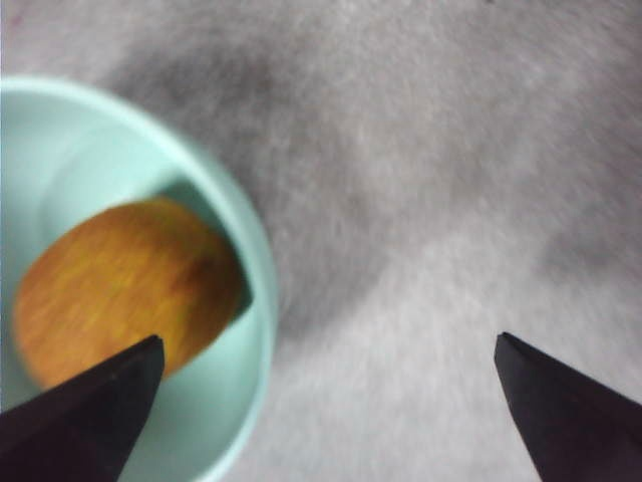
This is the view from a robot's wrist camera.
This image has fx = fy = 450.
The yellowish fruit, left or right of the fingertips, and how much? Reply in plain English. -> That's 2.2 inches left.
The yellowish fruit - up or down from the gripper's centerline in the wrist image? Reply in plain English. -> Go up to aim at the yellowish fruit.
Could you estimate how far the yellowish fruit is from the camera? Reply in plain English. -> Roughly 4.9 inches.
